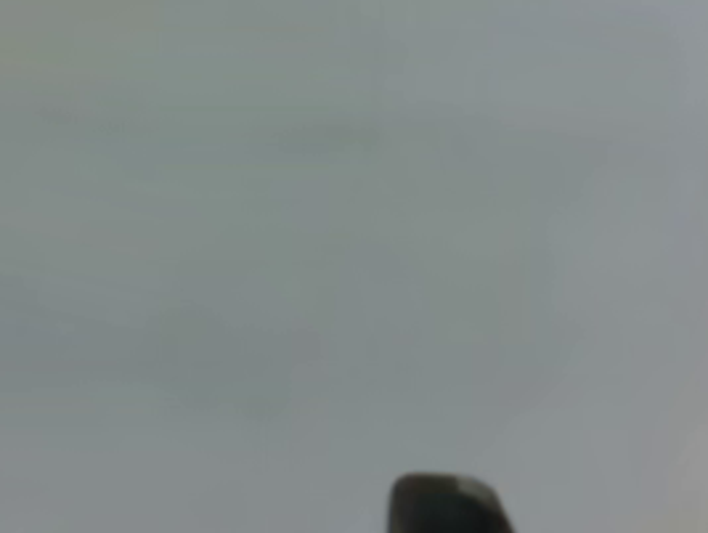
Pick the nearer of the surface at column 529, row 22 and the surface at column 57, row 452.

The surface at column 529, row 22 and the surface at column 57, row 452 differ in depth, and the closer of them is the surface at column 57, row 452.

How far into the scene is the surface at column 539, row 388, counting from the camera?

Seen from the camera, the surface at column 539, row 388 lies at a depth of 48.1cm.

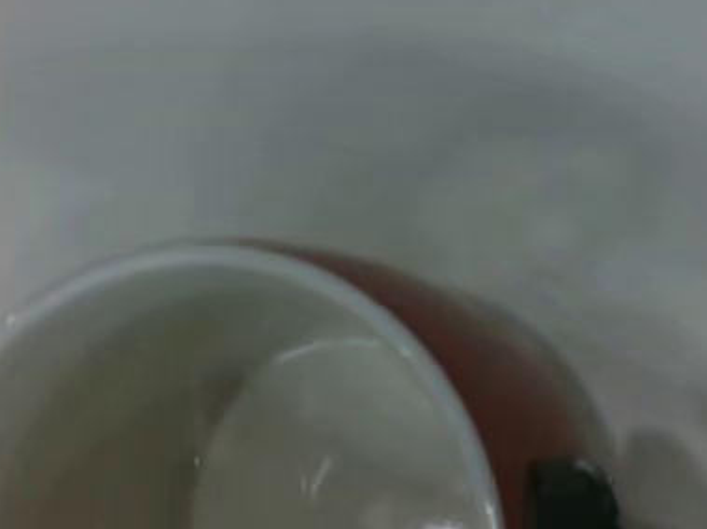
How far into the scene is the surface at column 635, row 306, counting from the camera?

Seen from the camera, the surface at column 635, row 306 lies at a depth of 16.8cm.

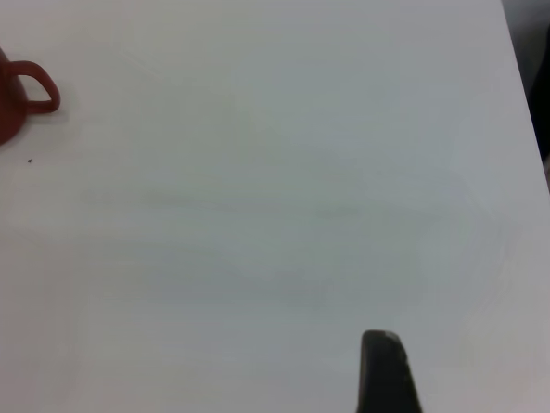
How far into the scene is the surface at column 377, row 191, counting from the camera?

Seen from the camera, the surface at column 377, row 191 lies at a depth of 51.8cm.

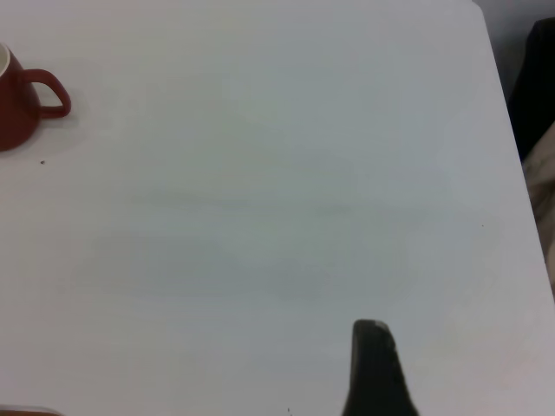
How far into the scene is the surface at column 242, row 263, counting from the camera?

Seen from the camera, the surface at column 242, row 263 lies at a depth of 47.0cm.

